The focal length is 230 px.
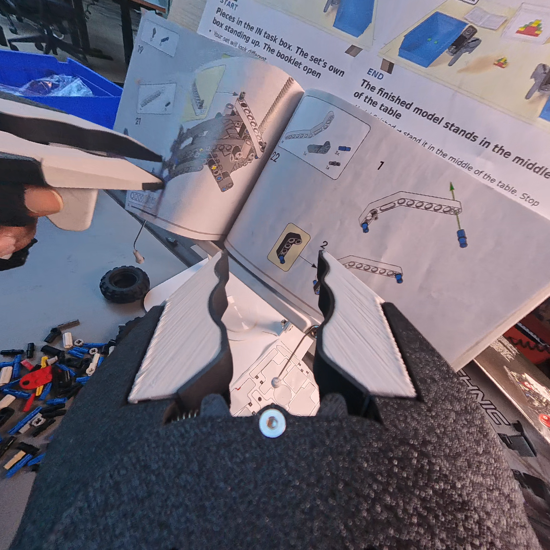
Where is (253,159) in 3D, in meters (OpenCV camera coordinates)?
(-0.016, -0.088, 0.177)

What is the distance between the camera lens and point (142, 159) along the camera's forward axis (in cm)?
19.2

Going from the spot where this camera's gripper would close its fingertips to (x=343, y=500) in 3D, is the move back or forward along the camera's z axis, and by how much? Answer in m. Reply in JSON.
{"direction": "back", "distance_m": 0.111}

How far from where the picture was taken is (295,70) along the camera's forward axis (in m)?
0.164

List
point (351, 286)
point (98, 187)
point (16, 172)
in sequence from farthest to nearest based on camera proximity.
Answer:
point (98, 187) > point (16, 172) > point (351, 286)

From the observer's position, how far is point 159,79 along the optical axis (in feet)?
0.686

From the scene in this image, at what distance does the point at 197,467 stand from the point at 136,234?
42.6cm

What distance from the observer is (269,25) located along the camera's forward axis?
0.167 m

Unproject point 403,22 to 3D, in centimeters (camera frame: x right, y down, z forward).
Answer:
(7.7, -15.2, 13.8)

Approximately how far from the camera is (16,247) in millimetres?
166

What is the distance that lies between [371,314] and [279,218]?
0.104m

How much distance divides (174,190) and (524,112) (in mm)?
223

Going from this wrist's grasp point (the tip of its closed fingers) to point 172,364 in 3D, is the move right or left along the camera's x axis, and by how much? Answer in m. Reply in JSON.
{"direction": "left", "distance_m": 0.030}

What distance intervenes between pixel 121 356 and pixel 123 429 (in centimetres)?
2.3

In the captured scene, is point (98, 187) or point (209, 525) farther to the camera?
point (98, 187)

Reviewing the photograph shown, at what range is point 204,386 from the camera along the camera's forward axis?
6.7 centimetres

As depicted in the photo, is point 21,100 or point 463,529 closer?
point 463,529

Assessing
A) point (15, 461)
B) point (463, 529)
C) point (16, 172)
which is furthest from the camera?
point (15, 461)

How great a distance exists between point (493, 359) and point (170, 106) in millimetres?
406

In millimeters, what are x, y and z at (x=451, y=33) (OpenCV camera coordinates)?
(100, -137, 131)

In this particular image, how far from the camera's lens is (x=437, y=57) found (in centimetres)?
13.5

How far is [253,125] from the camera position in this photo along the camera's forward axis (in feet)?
0.553

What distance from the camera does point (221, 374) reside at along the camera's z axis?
7.1 cm

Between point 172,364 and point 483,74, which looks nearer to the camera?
point 172,364

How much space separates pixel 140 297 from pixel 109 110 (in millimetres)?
458

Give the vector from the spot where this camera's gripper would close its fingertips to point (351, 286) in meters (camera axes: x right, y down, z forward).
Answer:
(0.034, 0.019, -0.050)

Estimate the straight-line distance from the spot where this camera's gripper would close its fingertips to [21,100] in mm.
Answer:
209
